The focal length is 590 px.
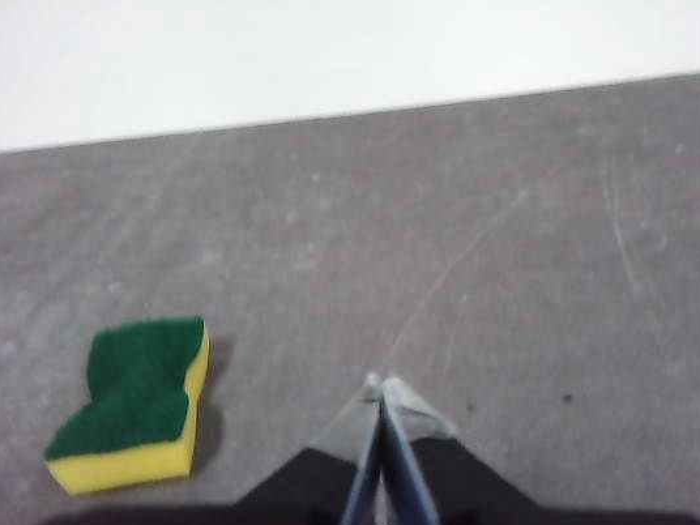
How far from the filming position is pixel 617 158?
54.9cm

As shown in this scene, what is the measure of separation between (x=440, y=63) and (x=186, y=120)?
33.0cm

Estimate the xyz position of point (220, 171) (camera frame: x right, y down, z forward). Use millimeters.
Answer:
(-141, -98, 653)

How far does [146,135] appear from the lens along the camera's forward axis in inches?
31.04

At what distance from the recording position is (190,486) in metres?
0.302

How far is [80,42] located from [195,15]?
0.144 m

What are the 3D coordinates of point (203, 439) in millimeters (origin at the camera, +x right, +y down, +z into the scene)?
(-81, 98, 328)

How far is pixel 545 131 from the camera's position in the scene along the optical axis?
629mm

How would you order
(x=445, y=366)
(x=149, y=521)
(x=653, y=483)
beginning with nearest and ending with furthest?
(x=149, y=521), (x=653, y=483), (x=445, y=366)

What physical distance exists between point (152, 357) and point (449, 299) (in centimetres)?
19.3

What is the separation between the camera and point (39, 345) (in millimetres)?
424

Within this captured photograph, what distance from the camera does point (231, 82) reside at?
74.6 centimetres

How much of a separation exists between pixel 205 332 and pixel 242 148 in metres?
0.379

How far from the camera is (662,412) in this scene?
0.296m

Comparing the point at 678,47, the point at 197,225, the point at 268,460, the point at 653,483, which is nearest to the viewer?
the point at 653,483

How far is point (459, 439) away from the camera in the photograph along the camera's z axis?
30.1 centimetres

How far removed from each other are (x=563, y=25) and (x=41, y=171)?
0.641 metres

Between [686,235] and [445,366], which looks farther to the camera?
[686,235]

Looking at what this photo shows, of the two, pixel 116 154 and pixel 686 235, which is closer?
pixel 686 235

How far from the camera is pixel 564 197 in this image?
500mm

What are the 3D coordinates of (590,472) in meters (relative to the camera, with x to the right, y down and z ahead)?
(0.115, 0.100, 0.273)

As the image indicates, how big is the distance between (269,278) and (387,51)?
0.388 metres

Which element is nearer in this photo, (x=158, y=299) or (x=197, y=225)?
(x=158, y=299)
